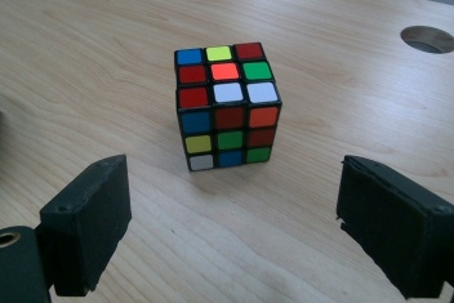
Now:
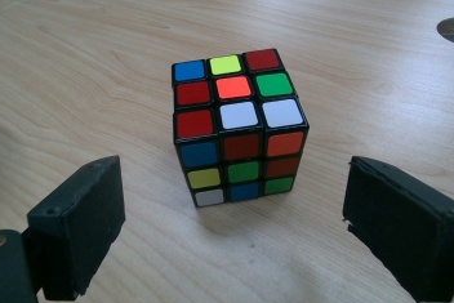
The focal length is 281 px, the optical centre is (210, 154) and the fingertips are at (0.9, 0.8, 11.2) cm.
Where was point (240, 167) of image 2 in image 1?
[227, 135]
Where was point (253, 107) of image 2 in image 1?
[239, 87]
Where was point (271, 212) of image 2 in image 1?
[251, 176]
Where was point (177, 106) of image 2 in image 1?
[179, 84]
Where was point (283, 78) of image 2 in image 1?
[264, 66]
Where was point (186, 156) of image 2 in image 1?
[185, 123]
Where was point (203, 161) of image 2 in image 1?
[198, 128]
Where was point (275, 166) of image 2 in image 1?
[255, 137]
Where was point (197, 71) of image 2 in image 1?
[196, 57]
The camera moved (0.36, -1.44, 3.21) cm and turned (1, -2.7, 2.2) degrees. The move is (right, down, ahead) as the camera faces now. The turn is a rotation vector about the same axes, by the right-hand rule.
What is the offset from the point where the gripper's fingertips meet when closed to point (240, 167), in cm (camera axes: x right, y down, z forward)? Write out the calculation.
Match in image 1: (227, 135)
Lens distortion: small
With the camera's turn undone = (227, 135) rotated by (-1, 2.7, -2.2) degrees = (240, 139)
Shift in y = 139 - 167 = -28 px
Pixels from centre = 139 - 154 = -15 px
Depth = (focal length * move down - pixels from centre * move ahead) / shift = (281 * (-1.44) - (-15) * 3.21) / (-28) = (-404.64 - (-48.15)) / (-28) = -356.49 / (-28) = 12.7 cm
Right of the camera = (x - centre x) * depth / focal length = (240 - 210) * 12.7 / 281 = 1.4 cm
Down from the camera = (y - centre y) * depth / focal length = (167 - 154) * 12.7 / 281 = 0.6 cm
Offset = (right, down, depth) - fingertips = (1.4, 0.6, 12.7) - (0.9, 0.8, 11.2) = (0.5, -0.2, 1.5) cm
Is that point where the fingertips would close? no
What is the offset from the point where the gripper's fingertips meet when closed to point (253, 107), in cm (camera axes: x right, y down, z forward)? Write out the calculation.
Match in image 1: (239, 87)
Lens distortion: small
With the camera's turn undone = (239, 87) rotated by (-1, 2.7, -2.2) degrees = (250, 90)
Shift in y = 90 - 107 = -17 px
Pixels from centre = 90 - 154 = -64 px
Depth = (focal length * move down - pixels from centre * move ahead) / shift = (281 * (-1.44) - (-64) * 3.21) / (-17) = (-404.64 - (-205.44)) / (-17) = -199.2 / (-17) = 11.7 cm
Right of the camera = (x - centre x) * depth / focal length = (253 - 210) * 11.7 / 281 = 1.8 cm
Down from the camera = (y - centre y) * depth / focal length = (107 - 154) * 11.7 / 281 = -2.0 cm
Offset = (right, down, depth) - fingertips = (1.8, -2.0, 11.7) - (0.9, 0.8, 11.2) = (0.9, -2.8, 0.5) cm
Is that point where the fingertips would close? no
